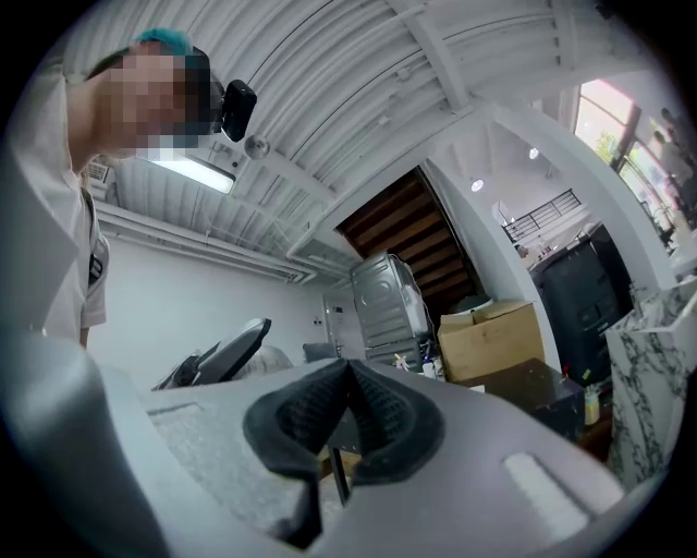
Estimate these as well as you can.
As for the spot at pixel 281,193 and the spot at pixel 405,258, the farther away is the spot at pixel 405,258.
The spot at pixel 373,278 is at a depth of 1.62 m.
The image puts the spot at pixel 398,284 at a depth of 1.44 m.
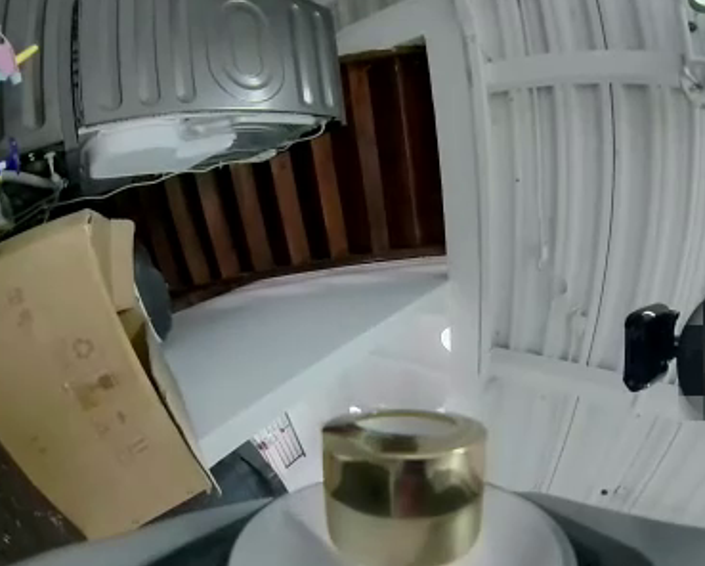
As for the spot at pixel 514,201 and the spot at pixel 440,188, the farther away is the spot at pixel 440,188.
The spot at pixel 541,440 is at a depth of 1.79 m.
The image puts the spot at pixel 281,102 at a depth of 0.94 m.
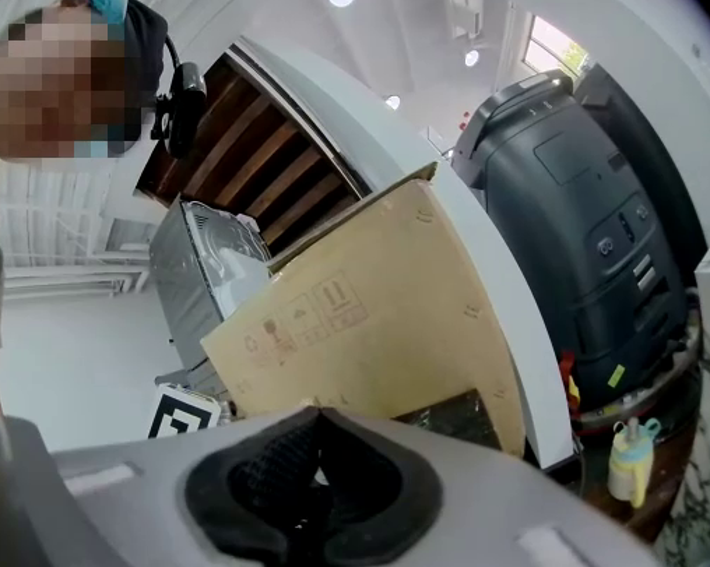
As for the spot at pixel 315,306 and the spot at pixel 264,390, the farther away is the spot at pixel 264,390.
The spot at pixel 404,238 is at a depth of 0.25 m.
The image puts the spot at pixel 341,192 at a depth of 1.97 m.
